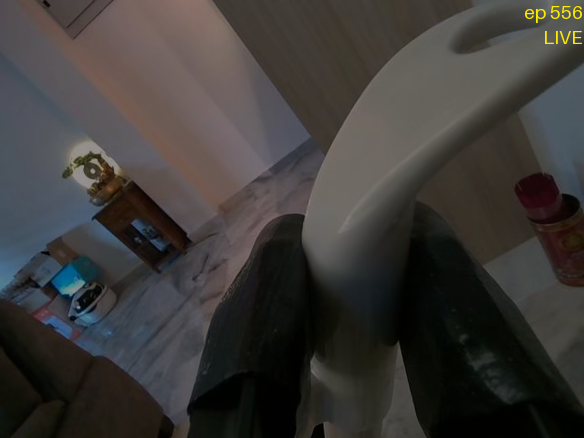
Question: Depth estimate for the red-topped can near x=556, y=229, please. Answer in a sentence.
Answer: In camera coordinates, the red-topped can near x=556, y=229 has a depth of 0.823 metres.

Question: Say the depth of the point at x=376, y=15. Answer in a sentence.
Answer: In this image, the depth of the point at x=376, y=15 is roughly 0.811 metres.

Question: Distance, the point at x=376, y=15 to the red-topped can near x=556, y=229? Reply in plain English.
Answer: Straight-line distance, the point at x=376, y=15 to the red-topped can near x=556, y=229: 0.623 metres.

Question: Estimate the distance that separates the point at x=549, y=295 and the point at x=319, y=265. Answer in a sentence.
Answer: The 3D distance between the point at x=549, y=295 and the point at x=319, y=265 comes to 1.114 metres.

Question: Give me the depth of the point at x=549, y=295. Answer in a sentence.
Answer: In camera coordinates, the point at x=549, y=295 has a depth of 0.942 metres.

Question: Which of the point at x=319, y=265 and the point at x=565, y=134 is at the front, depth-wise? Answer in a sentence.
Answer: Of the point at x=319, y=265 and the point at x=565, y=134, the lower depth value goes to the point at x=319, y=265.

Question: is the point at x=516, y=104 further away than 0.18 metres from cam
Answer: no

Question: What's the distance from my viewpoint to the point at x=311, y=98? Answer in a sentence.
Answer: The camera sees the point at x=311, y=98 at a depth of 0.882 metres.

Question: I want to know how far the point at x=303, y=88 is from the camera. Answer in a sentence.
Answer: The point at x=303, y=88 appears at a camera distance of 0.872 metres.

